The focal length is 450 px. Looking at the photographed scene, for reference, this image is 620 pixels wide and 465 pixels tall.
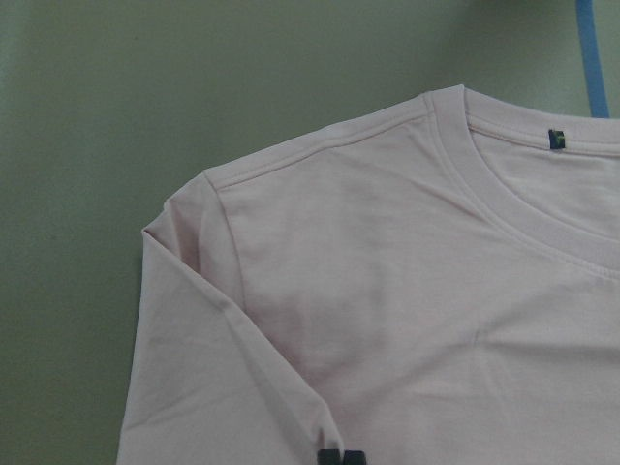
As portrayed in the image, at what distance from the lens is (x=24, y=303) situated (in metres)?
0.23

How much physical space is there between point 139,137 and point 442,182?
0.563 feet

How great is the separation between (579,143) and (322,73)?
0.15 meters

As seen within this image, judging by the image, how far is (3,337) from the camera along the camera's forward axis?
222mm

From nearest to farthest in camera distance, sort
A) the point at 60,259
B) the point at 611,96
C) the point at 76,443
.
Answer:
the point at 76,443 → the point at 60,259 → the point at 611,96

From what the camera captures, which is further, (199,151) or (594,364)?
(199,151)

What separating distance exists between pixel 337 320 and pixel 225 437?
0.07 metres

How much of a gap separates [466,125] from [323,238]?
0.10 m

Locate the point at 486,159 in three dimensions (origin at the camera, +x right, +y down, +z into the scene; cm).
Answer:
(9.6, -4.1, 24.5)

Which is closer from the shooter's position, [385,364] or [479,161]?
[385,364]

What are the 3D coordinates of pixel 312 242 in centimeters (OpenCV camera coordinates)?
(0.1, 0.4, 23.2)

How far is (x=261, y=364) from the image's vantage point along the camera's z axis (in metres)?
0.19

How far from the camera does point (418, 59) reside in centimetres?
27.0

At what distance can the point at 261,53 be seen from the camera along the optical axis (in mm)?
276

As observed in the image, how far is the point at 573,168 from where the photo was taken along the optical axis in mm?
242

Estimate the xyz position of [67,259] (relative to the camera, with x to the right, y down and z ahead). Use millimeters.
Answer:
(-127, 13, 235)

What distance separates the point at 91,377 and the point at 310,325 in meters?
0.11

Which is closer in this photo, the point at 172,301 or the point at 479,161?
the point at 172,301

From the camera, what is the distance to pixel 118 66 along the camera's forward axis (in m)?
0.28

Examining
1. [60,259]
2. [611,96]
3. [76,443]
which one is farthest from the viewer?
[611,96]

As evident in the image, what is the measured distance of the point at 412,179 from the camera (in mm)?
242

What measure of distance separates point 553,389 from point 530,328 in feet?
0.09

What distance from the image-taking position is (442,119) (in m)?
0.25
